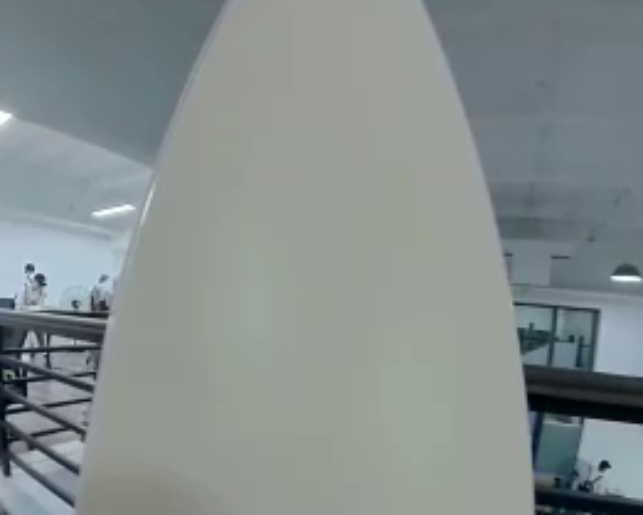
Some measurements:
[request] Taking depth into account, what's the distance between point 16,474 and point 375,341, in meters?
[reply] Approx. 2.55 m.
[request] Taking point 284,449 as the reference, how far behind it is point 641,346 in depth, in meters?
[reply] Approx. 4.97 m.
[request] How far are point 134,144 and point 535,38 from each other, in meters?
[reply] Approx. 3.20 m.
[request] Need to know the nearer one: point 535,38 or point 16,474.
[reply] Point 16,474.
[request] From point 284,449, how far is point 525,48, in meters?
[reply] Approx. 3.74 m.
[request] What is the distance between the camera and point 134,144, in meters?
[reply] Approx. 2.59 m.
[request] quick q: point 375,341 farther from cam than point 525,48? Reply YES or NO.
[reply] NO.
